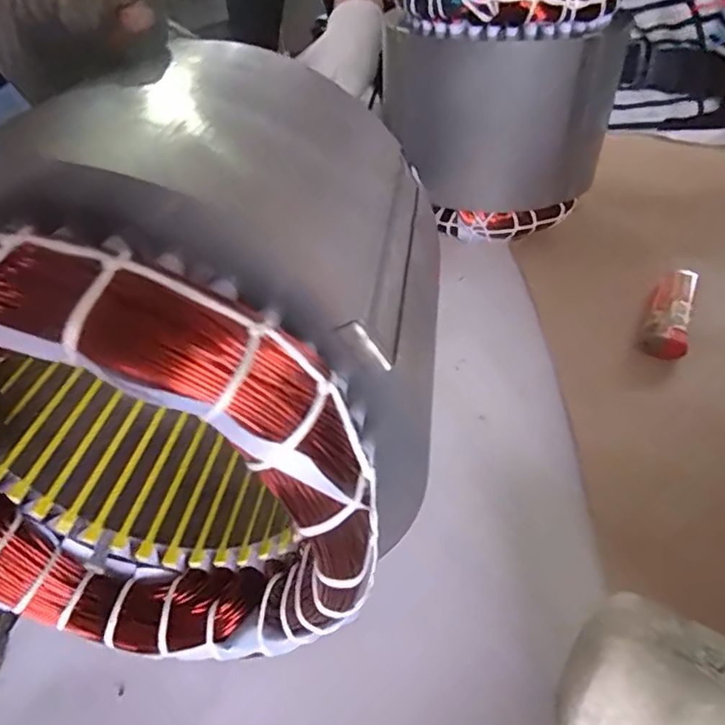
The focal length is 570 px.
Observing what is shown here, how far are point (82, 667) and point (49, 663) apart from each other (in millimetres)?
12

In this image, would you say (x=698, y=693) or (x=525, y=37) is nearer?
(x=698, y=693)

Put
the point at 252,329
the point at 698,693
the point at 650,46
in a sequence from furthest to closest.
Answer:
the point at 650,46 > the point at 698,693 > the point at 252,329

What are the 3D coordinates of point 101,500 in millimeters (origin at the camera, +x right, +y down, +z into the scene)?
(-89, 47, 190)

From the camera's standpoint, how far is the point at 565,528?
228mm

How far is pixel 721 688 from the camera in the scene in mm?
135

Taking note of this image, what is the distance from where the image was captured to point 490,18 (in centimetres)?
32.6

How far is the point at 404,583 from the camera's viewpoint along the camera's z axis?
0.677 ft

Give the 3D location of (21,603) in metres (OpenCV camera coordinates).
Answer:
(-0.103, 0.073, 0.166)

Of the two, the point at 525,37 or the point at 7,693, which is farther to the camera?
the point at 525,37

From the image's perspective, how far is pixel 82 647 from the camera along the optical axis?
0.19 metres

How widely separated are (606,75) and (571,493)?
258mm

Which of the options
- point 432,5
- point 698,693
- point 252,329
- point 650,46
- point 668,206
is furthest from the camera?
point 650,46

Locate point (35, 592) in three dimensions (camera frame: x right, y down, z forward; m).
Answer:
(-0.100, 0.070, 0.168)

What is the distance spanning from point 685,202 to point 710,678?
0.41 metres

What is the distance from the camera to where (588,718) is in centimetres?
14.3

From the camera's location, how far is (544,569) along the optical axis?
0.21 meters

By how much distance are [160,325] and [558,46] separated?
1.056ft

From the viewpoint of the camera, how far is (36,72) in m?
0.22

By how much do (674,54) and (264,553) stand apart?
0.59 metres

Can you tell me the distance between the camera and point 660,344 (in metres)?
0.30

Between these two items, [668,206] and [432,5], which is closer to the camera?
[432,5]

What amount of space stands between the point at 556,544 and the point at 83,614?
0.17 metres
